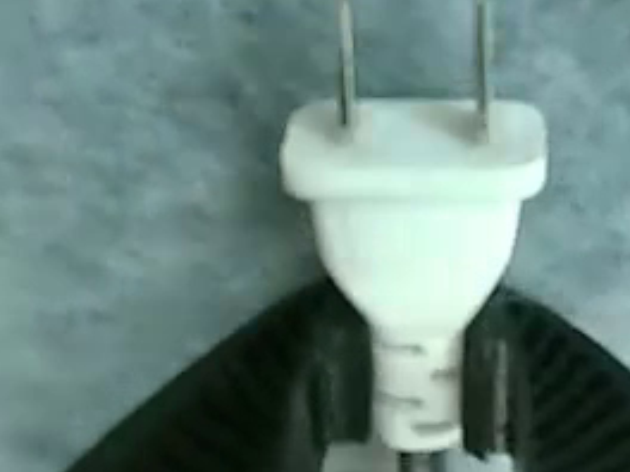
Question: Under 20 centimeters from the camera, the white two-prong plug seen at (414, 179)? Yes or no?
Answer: Yes

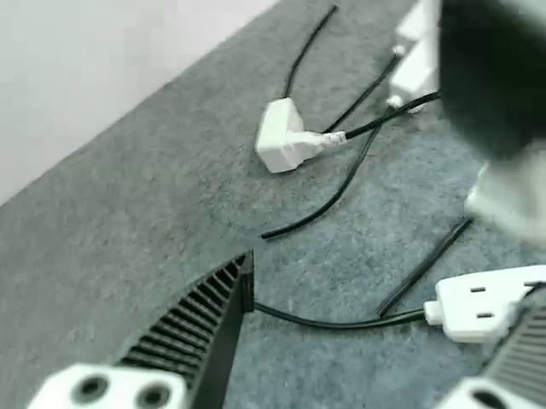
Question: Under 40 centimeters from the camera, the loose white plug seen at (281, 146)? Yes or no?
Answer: Yes

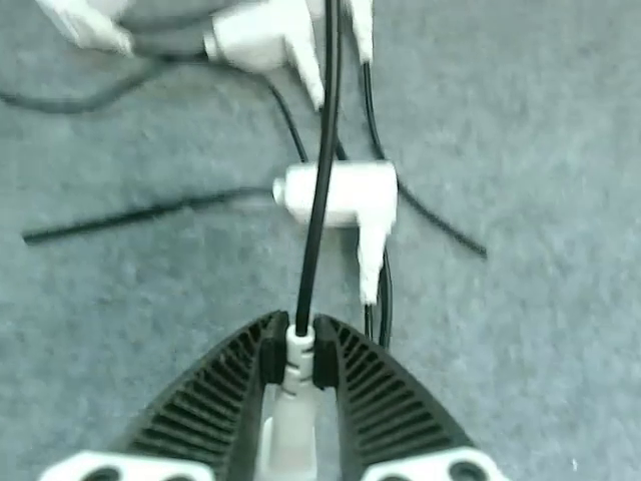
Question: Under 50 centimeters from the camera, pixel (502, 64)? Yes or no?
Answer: Yes

